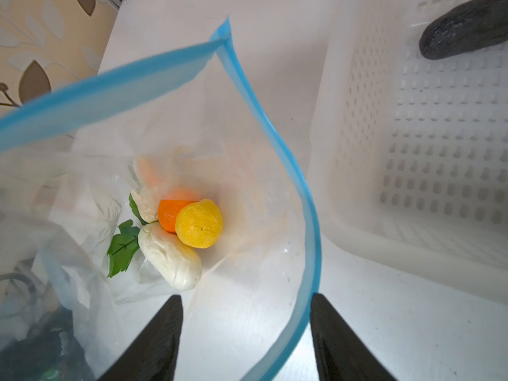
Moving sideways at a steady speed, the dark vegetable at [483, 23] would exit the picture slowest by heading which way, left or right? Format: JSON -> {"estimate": "left"}
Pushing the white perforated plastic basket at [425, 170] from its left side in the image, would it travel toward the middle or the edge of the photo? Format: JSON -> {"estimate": "the edge"}
